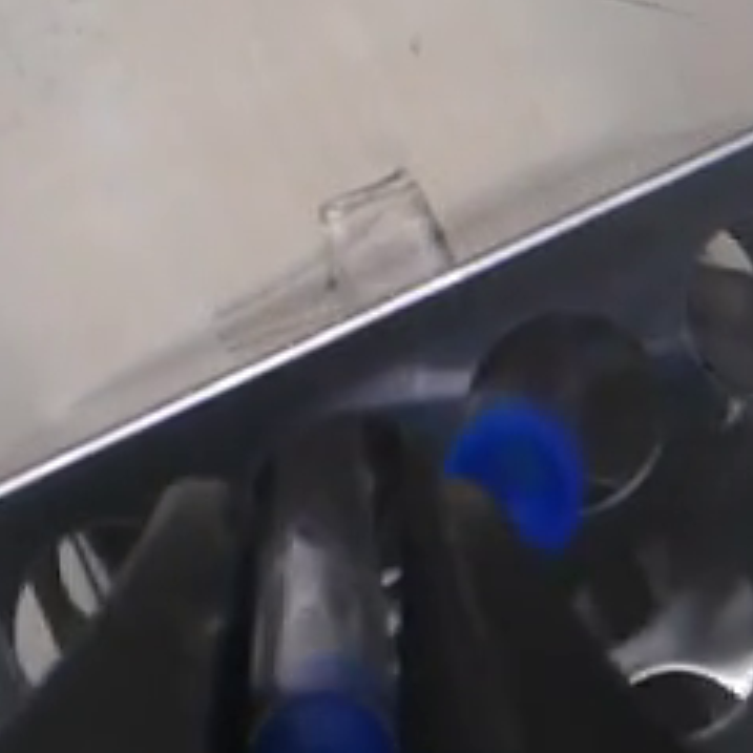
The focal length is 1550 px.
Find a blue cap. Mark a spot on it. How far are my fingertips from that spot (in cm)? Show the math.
Where the fingertips would meet: at (332, 594), depth ~ 12.0 cm
Blue cap: at (515, 448), depth ~ 12.9 cm
Ahead = object depth - fingertip depth = 12.9 - 12.0 = 0.9 cm
Right of the fingertips ~ 1.5 cm
Down from the fingertips ~ -1.0 cm
Total distance = sqrt(ahead**2 + right**2 + down**2) = sqrt(0.9**2 + 1.5**2 + (-1.0)**2) = 2.0 cm
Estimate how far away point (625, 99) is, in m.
0.253
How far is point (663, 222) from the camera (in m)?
0.165
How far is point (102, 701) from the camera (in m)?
0.084
